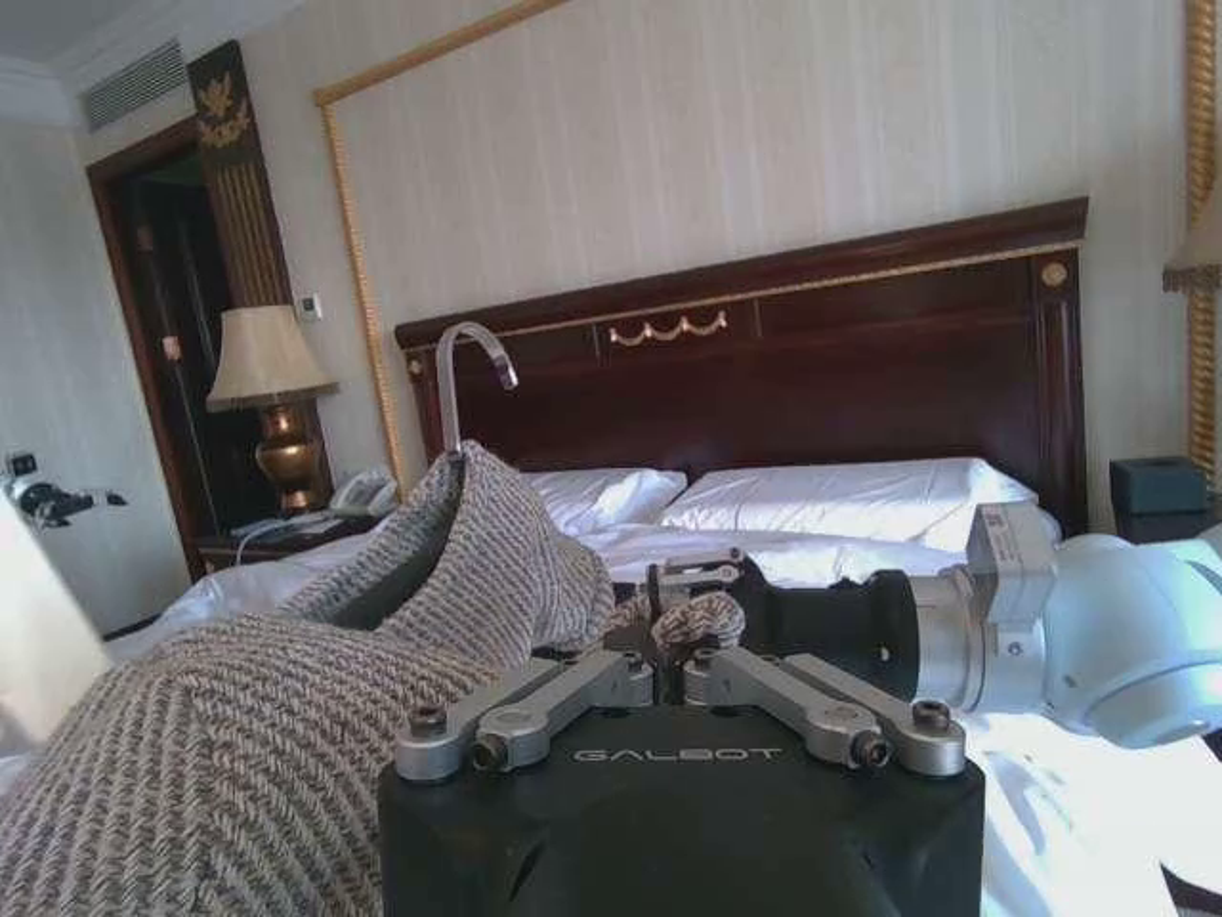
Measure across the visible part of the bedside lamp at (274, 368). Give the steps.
Actual size ≈ 57.0 cm
Edges: (261, 469), (283, 306)
Size in the image = √((283 − 261)² + (469 − 306)²) = 164 px
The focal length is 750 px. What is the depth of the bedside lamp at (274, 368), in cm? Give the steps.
Depth = focal length × actual size / size in the image = 750 × 57.0 / 164 = 260.7 cm
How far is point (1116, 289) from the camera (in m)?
1.580
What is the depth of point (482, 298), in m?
2.387
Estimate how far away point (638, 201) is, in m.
2.060
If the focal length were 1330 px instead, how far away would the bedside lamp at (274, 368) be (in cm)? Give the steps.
Depth = focal length × actual size / size in the image = 1330 × 57.0 / 164 = 462.3 cm
